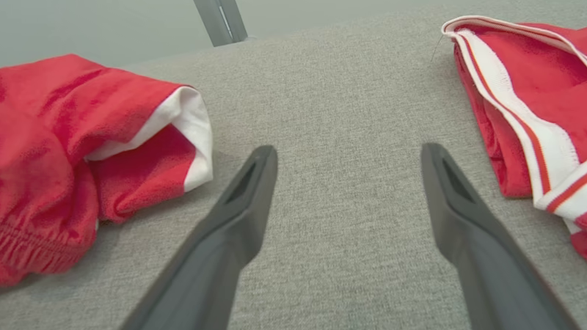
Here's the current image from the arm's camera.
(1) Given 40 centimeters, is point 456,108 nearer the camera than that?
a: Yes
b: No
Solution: a
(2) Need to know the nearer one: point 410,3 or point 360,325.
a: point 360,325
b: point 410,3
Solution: a
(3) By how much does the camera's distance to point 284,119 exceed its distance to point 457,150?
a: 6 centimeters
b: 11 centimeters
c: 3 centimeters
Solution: a
